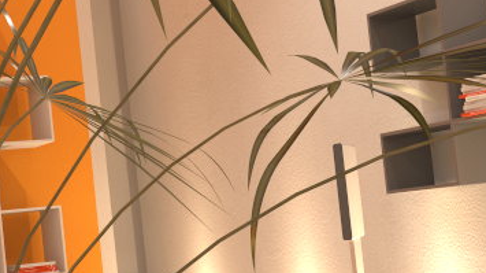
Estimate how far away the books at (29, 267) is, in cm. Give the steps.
Endpoints: (8, 270), (56, 265)
Real span ≈ 29.2 cm
Span in the image = √((56 - 8)² + (270 - 265)²) = 48 px
Focal length ≈ 1210 px
Distance = focal length · real span / span in the image = 1210 · 29.2 / 48 = 736.1 cm
